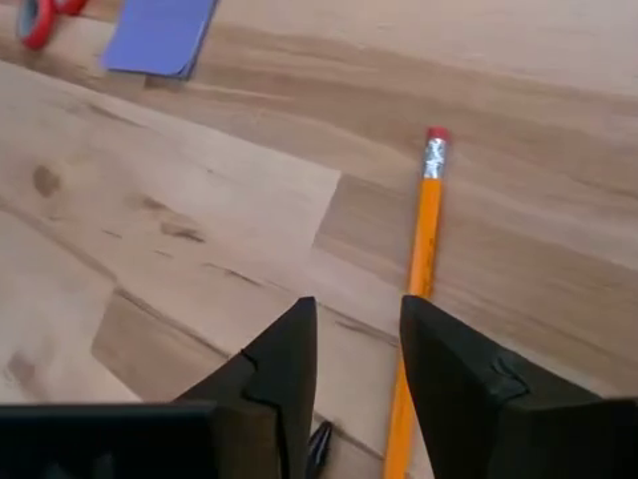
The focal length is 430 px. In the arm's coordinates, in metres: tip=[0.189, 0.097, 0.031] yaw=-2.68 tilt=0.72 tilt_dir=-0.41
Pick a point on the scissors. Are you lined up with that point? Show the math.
Scissors: pixel (43, 21)
Where the gripper would land if it went straight down: (419, 313)
Gap right in the image ≈ -0.256 m
Gap up in the image ≈ 0.200 m
Image right, in the arm's axes = (cos(yaw), sin(yaw)) = (cos(-2.68), sin(-2.68)) = (-0.895, -0.445)
Image up, in the arm's axes = (-sin(yaw), cos(yaw)) = (0.445, -0.895)
Move = gap right × image right + gap up × image up = -0.256 × (-0.895, -0.445) + 0.200 × (0.445, -0.895) = (0.318, -0.065) m
Target = tip + move = (0.189, 0.097) + (0.318, -0.065) = (0.507, 0.032) m
Length of the move = √(0.318² + (-0.065)²) = 0.325 m
Lined up (within 0.02 m)? 0.325 ≥ 0.02, so no
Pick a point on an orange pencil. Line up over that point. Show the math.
Orange pencil: pixel (398, 454)
Where the gripper would land if it went straight down: (419, 313)
Gap right in the image ≈ -0.008 m
Gap up in the image ≈ -0.047 m
Image right, in the arm's axes = (cos(yaw), sin(yaw)) = (cos(-2.68), sin(-2.68)) = (-0.895, -0.445)
Image up, in the arm's axes = (-sin(yaw), cos(yaw)) = (0.445, -0.895)
Move = gap right × image right + gap up × image up = -0.008 × (-0.895, -0.445) + (-0.047) × (0.445, -0.895) = (-0.014, 0.046) m
Target = tip + move = (0.189, 0.097) + (-0.014, 0.046) = (0.175, 0.143) m
Length of the move = √((-0.014)² + 0.046²) = 0.048 m
Lined up before moving (within 0.02 m)? 0.048 ≥ 0.02, so no
